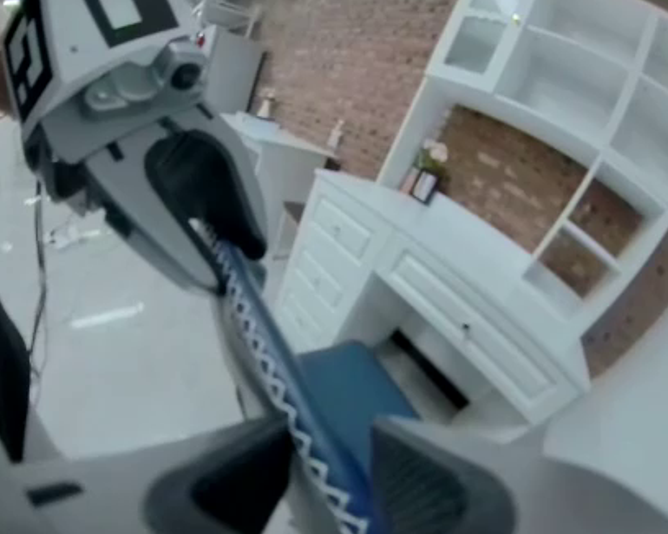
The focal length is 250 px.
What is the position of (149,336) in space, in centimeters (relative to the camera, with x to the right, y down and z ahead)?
(-78.4, 27.7, 85.5)

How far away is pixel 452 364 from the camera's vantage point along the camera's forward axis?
3.926ft

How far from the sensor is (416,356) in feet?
4.441

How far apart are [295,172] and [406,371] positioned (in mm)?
1379

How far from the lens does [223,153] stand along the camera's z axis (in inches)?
5.76

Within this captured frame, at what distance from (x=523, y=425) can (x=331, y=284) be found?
2.417 ft

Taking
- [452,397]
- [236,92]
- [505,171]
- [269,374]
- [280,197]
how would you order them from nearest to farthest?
[269,374]
[505,171]
[452,397]
[280,197]
[236,92]

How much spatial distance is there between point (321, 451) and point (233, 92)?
298.8 cm

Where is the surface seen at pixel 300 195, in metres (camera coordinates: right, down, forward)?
(-0.226, -0.488, 1.641)

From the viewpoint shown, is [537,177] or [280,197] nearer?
[537,177]

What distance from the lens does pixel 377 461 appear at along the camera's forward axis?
0.283 feet

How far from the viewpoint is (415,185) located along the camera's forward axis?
3.901ft

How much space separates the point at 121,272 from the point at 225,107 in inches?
80.06

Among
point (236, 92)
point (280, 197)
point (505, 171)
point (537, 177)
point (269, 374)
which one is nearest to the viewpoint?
point (269, 374)

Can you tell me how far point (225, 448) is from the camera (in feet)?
0.203

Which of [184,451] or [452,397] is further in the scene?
[452,397]

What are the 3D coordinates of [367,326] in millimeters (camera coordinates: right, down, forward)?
(149, 261, 1041)

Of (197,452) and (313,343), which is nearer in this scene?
(197,452)

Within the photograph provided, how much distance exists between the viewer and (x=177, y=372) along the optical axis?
79.0 cm

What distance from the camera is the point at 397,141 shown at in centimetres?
102.2

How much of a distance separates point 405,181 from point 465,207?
0.329 metres

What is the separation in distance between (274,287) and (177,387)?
0.807 m

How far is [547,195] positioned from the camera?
854 millimetres
